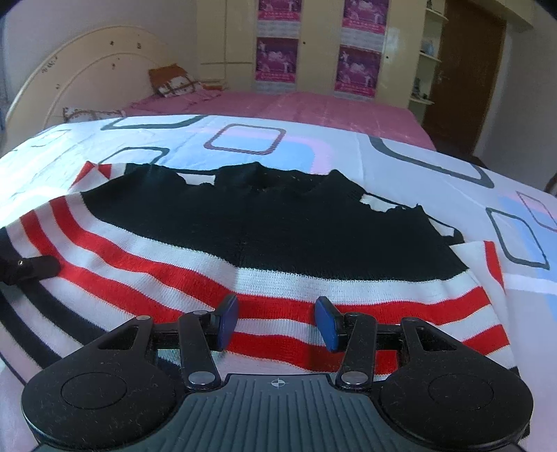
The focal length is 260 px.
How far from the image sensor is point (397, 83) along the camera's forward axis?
185.7 cm

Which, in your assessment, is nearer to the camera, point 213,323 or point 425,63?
point 213,323

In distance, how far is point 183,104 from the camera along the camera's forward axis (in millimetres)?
1425

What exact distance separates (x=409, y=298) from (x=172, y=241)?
6.89 inches

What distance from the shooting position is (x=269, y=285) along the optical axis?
16.2cm

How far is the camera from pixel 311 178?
0.28 m

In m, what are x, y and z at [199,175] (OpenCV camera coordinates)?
(-0.086, -0.072, 0.277)

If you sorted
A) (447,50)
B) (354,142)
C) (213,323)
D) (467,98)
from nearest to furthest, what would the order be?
(213,323), (354,142), (447,50), (467,98)

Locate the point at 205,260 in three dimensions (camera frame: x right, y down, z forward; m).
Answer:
(-0.047, 0.014, 0.169)

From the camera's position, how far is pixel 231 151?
13.28 inches

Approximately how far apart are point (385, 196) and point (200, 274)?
0.714 feet

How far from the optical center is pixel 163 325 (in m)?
0.09

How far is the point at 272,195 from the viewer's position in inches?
9.67

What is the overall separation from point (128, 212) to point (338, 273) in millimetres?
187

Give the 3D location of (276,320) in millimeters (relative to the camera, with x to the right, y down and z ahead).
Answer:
(0, 46, 145)

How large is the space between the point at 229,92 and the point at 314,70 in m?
0.81

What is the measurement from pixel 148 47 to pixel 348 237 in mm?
1946

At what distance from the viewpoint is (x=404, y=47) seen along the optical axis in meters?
1.59

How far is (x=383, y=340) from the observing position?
8.4 cm

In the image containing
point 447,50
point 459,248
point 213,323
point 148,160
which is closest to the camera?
point 213,323

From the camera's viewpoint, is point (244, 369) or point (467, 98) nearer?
point (244, 369)

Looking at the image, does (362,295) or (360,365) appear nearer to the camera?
(360,365)

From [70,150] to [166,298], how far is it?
44.7 cm
